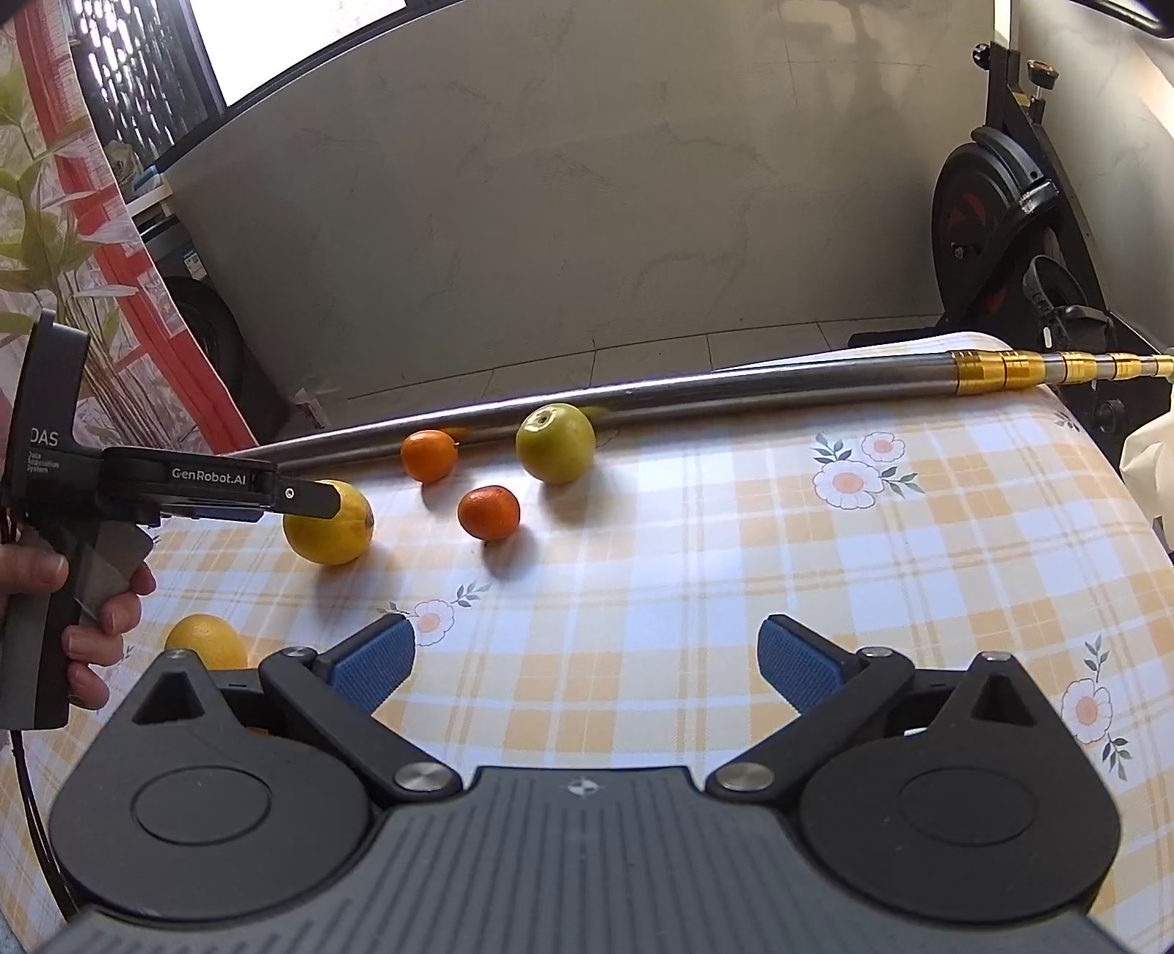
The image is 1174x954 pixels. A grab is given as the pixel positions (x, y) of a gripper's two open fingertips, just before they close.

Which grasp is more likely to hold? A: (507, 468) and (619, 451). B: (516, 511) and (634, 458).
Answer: A

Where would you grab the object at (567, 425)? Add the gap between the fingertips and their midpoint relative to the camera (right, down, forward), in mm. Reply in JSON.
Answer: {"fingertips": [[510, 481], [614, 441]], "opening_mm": 68, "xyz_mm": [-12, -14, 333]}

